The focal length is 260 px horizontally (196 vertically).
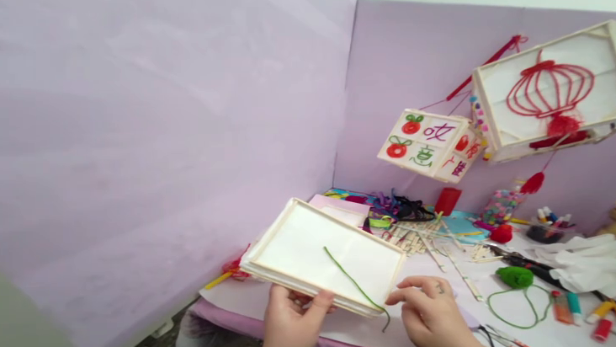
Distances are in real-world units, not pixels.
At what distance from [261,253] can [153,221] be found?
0.122 m

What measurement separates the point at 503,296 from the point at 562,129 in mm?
384

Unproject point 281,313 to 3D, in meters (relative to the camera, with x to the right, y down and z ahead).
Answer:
(-0.031, 0.202, 0.260)

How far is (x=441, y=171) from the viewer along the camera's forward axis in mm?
537

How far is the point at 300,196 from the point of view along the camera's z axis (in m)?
0.684

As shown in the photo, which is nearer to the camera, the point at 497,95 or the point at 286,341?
the point at 286,341

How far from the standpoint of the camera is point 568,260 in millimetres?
418

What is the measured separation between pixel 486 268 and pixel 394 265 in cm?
27.6

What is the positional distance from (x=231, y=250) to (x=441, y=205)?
1.910 ft

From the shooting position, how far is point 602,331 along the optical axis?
28.1cm

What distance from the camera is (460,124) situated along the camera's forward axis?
1.685ft

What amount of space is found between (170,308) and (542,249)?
30.53 inches

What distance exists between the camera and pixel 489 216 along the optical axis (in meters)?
0.662

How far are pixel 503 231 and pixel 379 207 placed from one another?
320 millimetres

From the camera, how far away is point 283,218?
33.1 cm

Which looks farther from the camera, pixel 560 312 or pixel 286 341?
pixel 560 312

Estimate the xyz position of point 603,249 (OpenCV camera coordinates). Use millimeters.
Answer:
(600, 193, 420)

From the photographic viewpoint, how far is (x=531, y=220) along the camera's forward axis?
614mm

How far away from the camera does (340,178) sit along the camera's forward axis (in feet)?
3.017

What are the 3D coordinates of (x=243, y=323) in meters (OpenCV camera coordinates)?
(-0.096, 0.285, 0.347)
